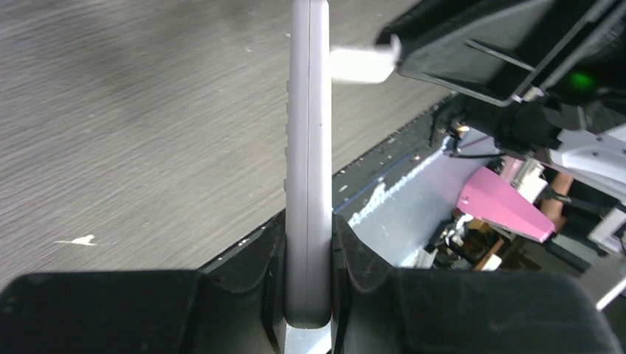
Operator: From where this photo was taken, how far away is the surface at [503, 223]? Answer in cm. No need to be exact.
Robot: Estimated at 76 centimetres.
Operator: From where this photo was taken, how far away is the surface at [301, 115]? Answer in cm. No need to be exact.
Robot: Estimated at 12 centimetres.
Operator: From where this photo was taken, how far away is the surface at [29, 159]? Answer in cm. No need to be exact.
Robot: Estimated at 16 centimetres.
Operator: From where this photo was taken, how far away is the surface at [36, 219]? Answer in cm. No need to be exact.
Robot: Estimated at 18 centimetres.
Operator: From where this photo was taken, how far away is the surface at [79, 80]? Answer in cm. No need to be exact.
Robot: Estimated at 16 centimetres.
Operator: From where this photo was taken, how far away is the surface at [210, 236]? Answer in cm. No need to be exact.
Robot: Estimated at 29 centimetres.
